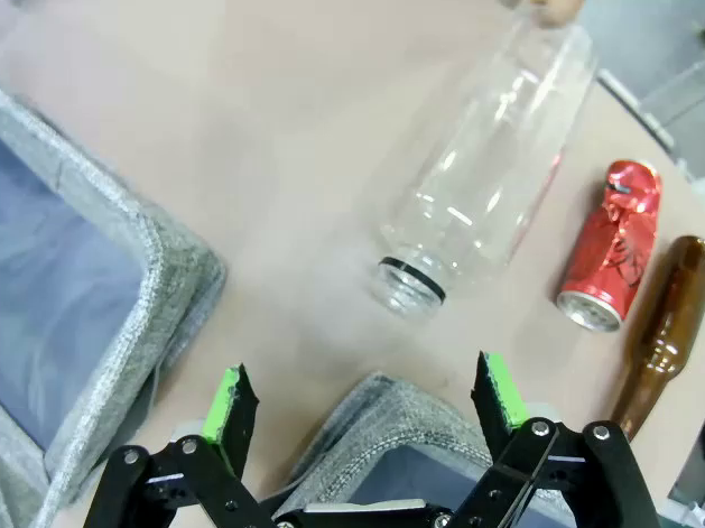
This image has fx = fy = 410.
Can you tell how far the spot at pixel (172, 185) is from the camera?
[A] 24.7cm
[B] 38.1cm
[C] 10.4cm
[D] 16.1cm
[A] 24.7cm
Can you tell how far the spot at pixel (256, 160) is from the camera?
[A] 25.6cm
[B] 123.3cm
[C] 56.2cm
[D] 270.3cm
[A] 25.6cm
Can you tell how far the spot at pixel (345, 21) is from the camera?
[A] 13.8cm
[B] 27.8cm
[B] 27.8cm
Can you tell how far the spot at pixel (351, 392) is from the camera?
[A] 17.1cm
[B] 24.3cm
[B] 24.3cm
Can you tell how far the spot at pixel (28, 414) is from the camera?
[A] 75.8cm
[B] 144.5cm
[C] 20.9cm
[D] 39.8cm
[C] 20.9cm
